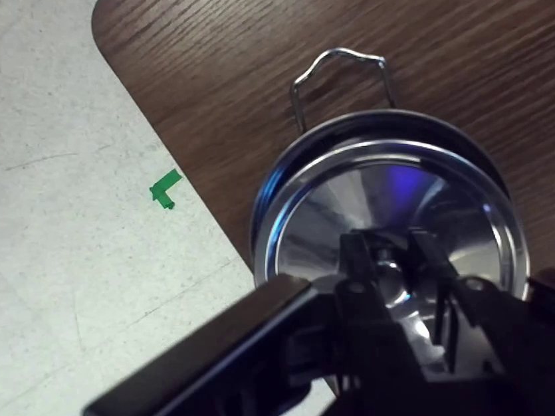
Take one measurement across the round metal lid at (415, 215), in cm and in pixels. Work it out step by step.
Physical span ~ 8.7 cm
Edges: (268, 208), (518, 220)
Apparent span = sqrt((518 - 268)**2 + (220 - 208)**2) = 250 px
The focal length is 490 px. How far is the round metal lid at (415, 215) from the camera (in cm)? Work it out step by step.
Depth = focal length * physical span / apparent span = 490 * 8.7 / 250 = 17.1 cm
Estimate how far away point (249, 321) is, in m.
0.110
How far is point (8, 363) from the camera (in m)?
1.109
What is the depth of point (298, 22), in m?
0.191
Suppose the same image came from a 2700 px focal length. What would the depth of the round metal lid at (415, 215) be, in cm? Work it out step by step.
Depth = focal length * physical span / apparent span = 2700 * 8.7 / 250 = 94.0 cm
